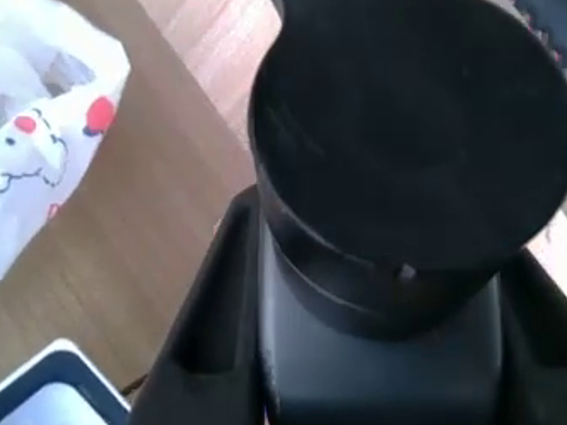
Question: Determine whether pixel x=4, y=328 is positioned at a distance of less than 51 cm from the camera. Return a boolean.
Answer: True

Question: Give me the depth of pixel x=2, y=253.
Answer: From the viewpoint of this photo, pixel x=2, y=253 is 28.7 cm away.

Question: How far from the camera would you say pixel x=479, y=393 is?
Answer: In this image, the depth of pixel x=479, y=393 is roughly 7.8 cm.

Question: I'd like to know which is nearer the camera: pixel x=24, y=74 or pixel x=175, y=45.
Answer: Between pixel x=24, y=74 and pixel x=175, y=45, the lens is nearest to pixel x=24, y=74.

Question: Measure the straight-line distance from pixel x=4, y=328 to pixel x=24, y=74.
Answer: The Euclidean distance from pixel x=4, y=328 to pixel x=24, y=74 measures 15.8 cm.

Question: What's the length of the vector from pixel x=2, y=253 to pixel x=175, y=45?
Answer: Taking depth into account, pixel x=2, y=253 and pixel x=175, y=45 are 33.1 cm apart.

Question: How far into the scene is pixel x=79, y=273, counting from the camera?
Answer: Relative to the camera, pixel x=79, y=273 sits at a depth of 37.8 cm.

